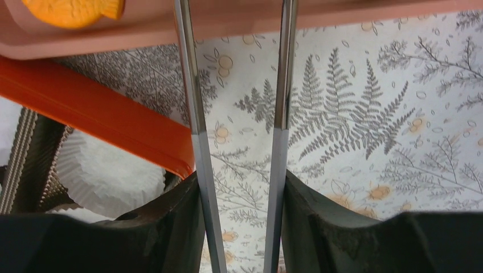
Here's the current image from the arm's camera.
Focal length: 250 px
Q1. Which wording, closer to or farther from, turns 'the white paper liner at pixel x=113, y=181 is ___ the lens than the orange fish-shaped cookie' into an incorrect statement?
A1. closer to

Q2. Cutting a taut straight cable from the camera to each object, which object, the orange fish-shaped cookie or the white paper liner, gets the longer cable?
A2. the white paper liner

Q3. In the camera view, which side of the orange fish-shaped cookie, right or left, faces away from the gripper?
A3. left

